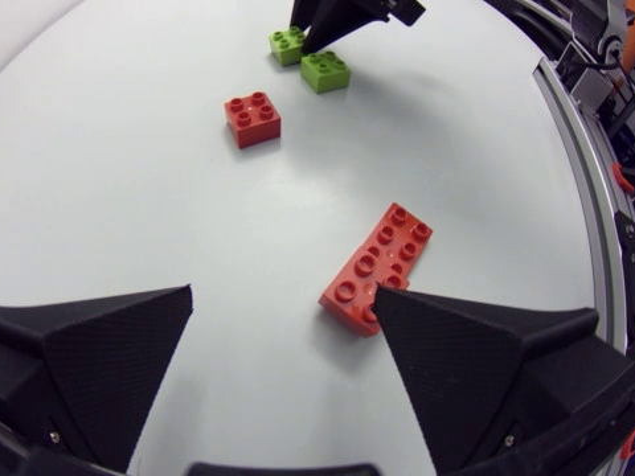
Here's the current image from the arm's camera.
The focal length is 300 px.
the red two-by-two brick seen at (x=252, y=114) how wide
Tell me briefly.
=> roughly 0.031 m
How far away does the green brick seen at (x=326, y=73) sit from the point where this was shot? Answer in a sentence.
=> It's 0.218 m away.
